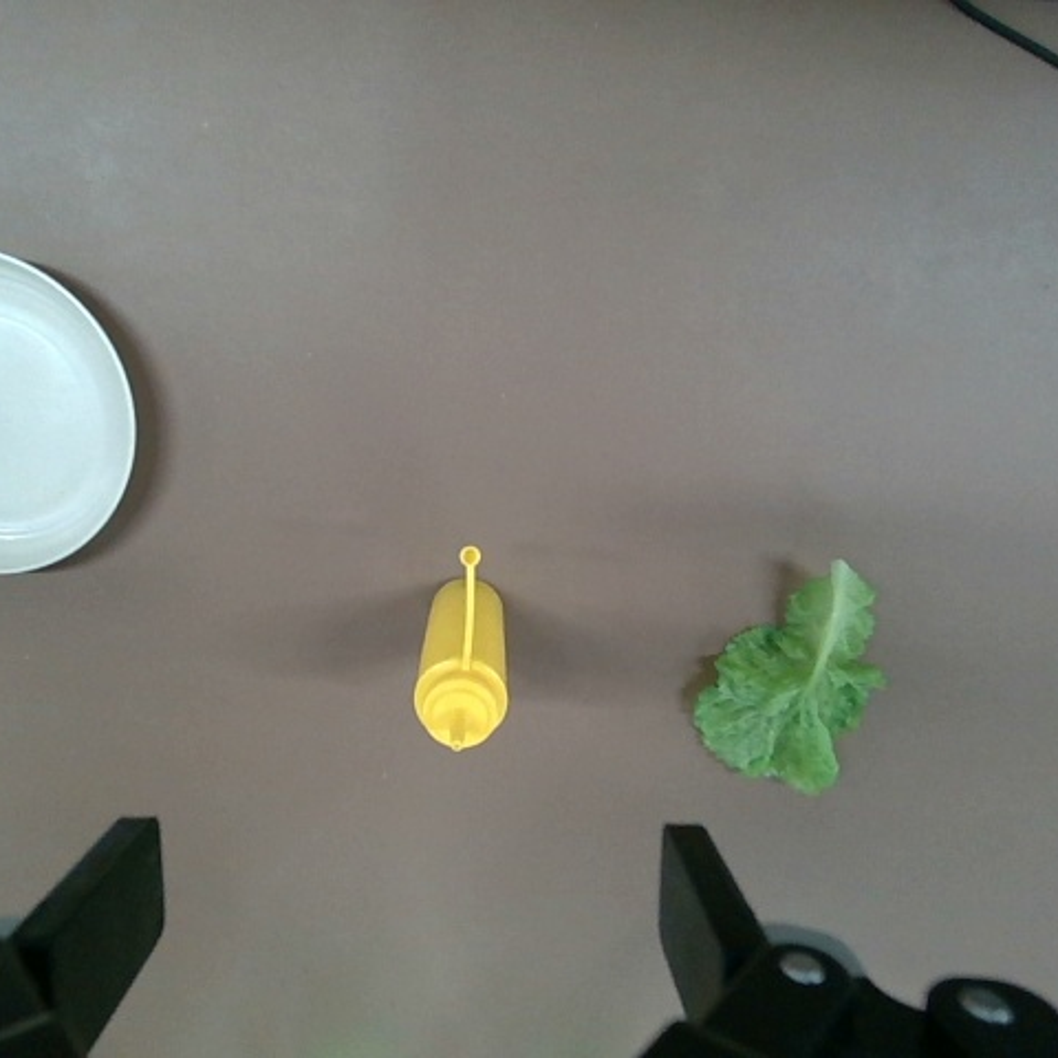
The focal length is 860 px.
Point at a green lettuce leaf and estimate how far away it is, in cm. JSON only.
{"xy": [794, 684], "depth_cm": 55.8}
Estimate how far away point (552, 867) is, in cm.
62.0
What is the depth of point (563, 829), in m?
0.612
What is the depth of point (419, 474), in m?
0.546
